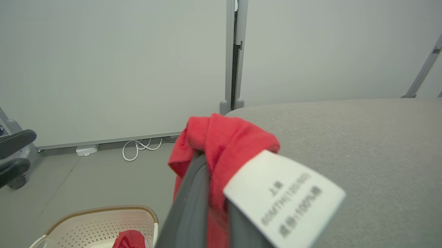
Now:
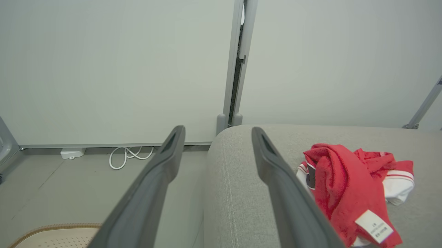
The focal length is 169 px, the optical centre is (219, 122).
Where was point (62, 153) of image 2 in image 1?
[77, 151]
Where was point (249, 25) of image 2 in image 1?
[243, 11]
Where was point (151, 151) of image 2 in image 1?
[160, 142]
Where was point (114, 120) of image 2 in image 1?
[123, 115]
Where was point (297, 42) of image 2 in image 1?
[290, 23]
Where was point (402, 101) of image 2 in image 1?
[398, 73]
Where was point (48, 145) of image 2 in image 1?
[63, 144]
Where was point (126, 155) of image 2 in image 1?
[137, 148]
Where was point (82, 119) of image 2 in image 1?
[93, 117]
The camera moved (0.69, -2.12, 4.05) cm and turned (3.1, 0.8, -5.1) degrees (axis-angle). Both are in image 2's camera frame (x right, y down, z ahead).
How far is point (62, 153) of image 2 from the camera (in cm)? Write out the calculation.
In image 1: (77, 151)
Lens distortion: too large to triangulate
Depth ~ 76.6 cm
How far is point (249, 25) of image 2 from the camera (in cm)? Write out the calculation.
In image 1: (243, 11)
Lens distortion: small
Corrected for the turn = (243, 11) rotated by (-3.1, -0.8, 5.1) degrees = (249, 26)
Disparity in y = 26 - 25 = 1 px, too small to triangulate
Depth ~ 59.3 cm
